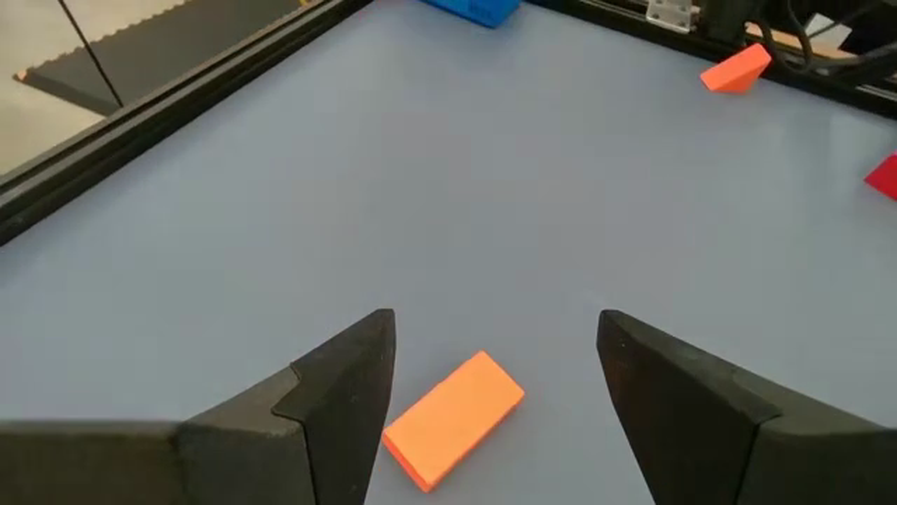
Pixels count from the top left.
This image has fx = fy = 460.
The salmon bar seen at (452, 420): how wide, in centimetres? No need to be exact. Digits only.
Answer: 3
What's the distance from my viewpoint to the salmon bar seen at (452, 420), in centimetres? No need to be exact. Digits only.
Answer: 19
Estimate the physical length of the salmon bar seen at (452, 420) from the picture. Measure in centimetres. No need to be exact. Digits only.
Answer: 6
